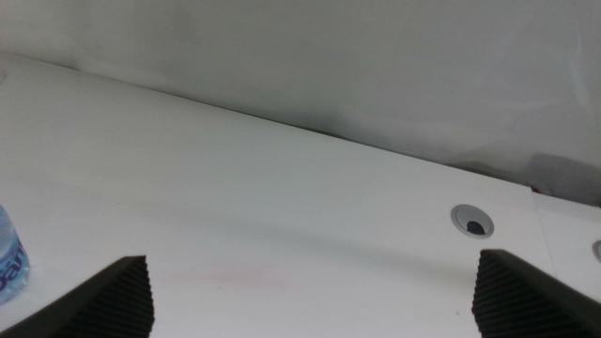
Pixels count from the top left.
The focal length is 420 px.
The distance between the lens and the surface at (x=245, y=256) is forty-five centimetres.
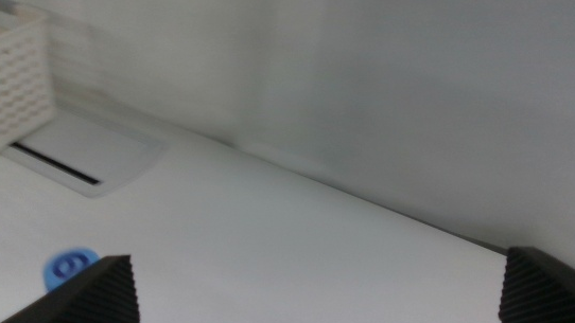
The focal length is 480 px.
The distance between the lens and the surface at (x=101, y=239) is fifty centimetres.
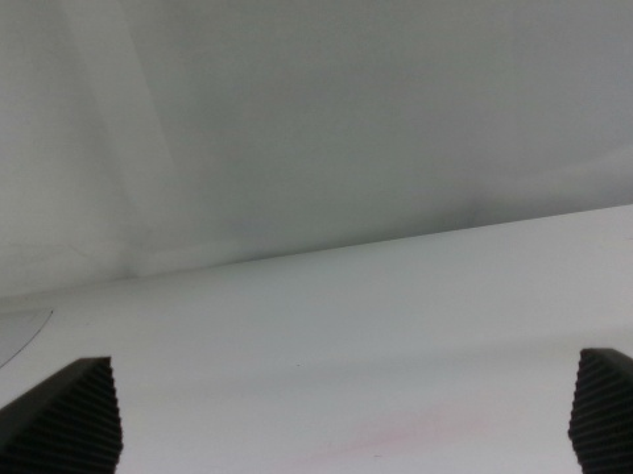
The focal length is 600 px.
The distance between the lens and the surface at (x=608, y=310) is forty-two centimetres.
